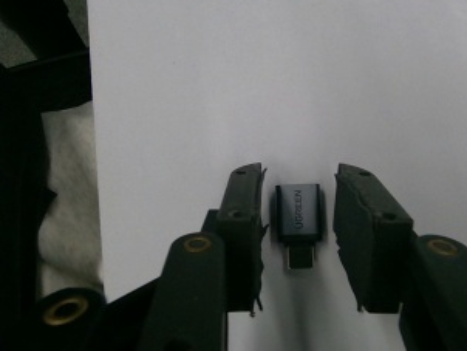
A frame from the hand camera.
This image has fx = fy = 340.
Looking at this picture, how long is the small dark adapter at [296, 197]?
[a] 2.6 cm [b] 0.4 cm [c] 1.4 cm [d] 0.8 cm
[a]

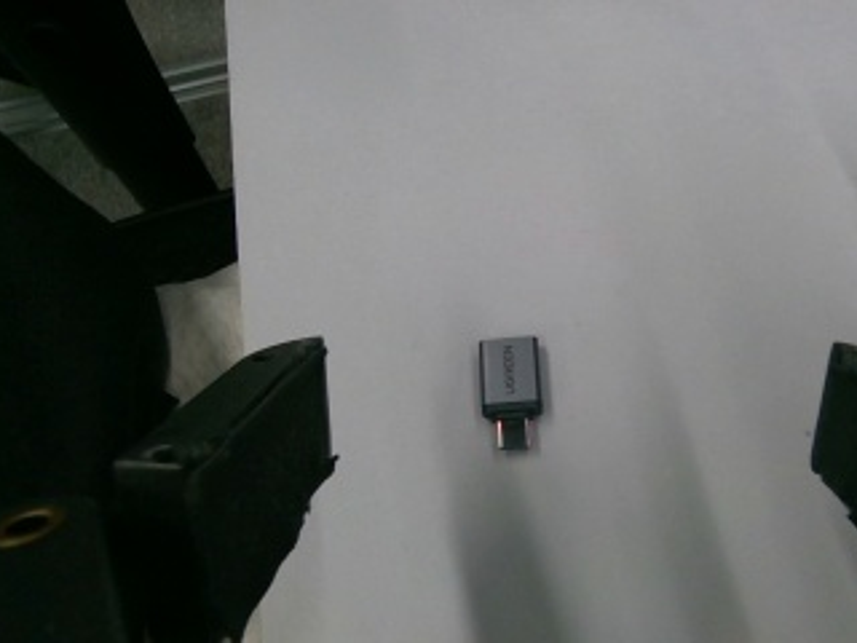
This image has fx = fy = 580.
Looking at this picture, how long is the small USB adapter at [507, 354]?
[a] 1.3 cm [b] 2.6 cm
[b]

